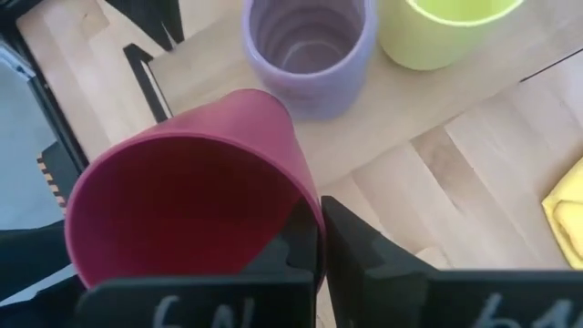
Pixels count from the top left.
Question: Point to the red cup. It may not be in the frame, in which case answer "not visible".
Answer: x=182, y=205

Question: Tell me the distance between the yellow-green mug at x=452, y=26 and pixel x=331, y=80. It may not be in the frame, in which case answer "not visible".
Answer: 3.5 in.

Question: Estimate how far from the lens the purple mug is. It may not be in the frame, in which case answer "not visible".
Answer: 10.9 in.

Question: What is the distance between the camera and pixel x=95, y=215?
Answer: 3.9 in.

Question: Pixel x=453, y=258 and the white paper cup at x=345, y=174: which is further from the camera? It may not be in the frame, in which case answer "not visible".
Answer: not visible

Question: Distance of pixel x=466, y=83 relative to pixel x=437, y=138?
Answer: 5.9 in.

